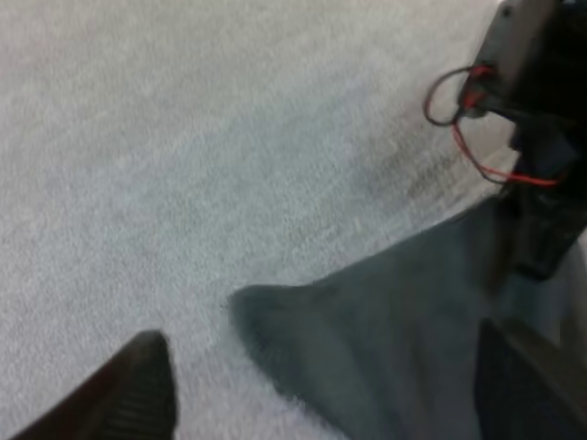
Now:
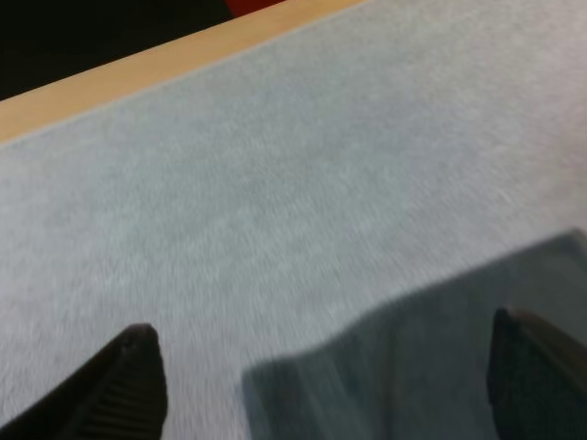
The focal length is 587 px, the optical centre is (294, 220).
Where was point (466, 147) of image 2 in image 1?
[232, 13]
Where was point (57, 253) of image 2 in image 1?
out of view
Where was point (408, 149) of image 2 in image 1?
[180, 18]
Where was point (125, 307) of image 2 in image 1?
out of view
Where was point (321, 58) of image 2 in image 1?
out of view
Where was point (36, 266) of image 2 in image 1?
out of view
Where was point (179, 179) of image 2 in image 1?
out of view
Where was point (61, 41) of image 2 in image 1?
out of view
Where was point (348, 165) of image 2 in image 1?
[122, 35]
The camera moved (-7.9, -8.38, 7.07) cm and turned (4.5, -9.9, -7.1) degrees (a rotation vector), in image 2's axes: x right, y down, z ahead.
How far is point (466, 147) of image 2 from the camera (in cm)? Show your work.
Match in image 1: (232, 13)
Lens distortion: small
Without the rotation = (232, 13) rotated by (-4.5, 9.9, 7.1) degrees = (356, 64)
Parallax in x = 356 - 466 = -110 px
Pixels from centre = 356 - 294 = 62 px
Depth = (focal length * move right - pixels from centre * move ahead) / parallax = (587 * (-7.9) - 62 * 7.07) / (-110) = (-4637.3 - 438.34) / (-110) = -5075.64 / (-110) = 46.1 cm
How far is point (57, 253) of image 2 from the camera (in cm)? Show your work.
Match in image 1: out of view, so can't triangulate
Estimated depth: about 39.5 cm
